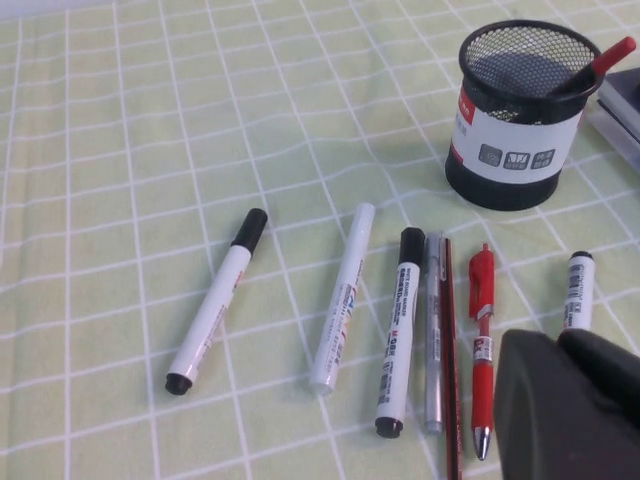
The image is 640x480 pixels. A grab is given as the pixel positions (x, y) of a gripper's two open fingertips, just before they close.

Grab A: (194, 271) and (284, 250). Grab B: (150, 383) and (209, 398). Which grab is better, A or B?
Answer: A

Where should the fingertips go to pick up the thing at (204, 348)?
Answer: [[196, 291], [250, 302]]

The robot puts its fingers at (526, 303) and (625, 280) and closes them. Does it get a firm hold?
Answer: Yes

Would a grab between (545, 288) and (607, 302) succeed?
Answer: Yes

